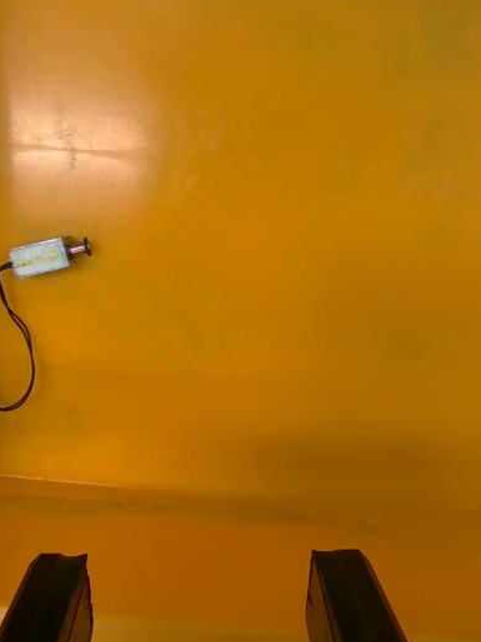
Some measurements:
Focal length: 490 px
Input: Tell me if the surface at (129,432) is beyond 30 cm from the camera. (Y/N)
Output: N.
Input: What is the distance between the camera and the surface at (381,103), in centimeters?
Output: Roughly 18.1 cm.
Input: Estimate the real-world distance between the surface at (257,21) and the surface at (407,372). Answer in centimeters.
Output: Roughly 14.2 cm.
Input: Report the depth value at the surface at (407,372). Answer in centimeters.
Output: Roughly 20.2 cm.
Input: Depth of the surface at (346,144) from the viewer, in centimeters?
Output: Roughly 18.3 cm.
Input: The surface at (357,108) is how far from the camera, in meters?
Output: Roughly 0.181 m.
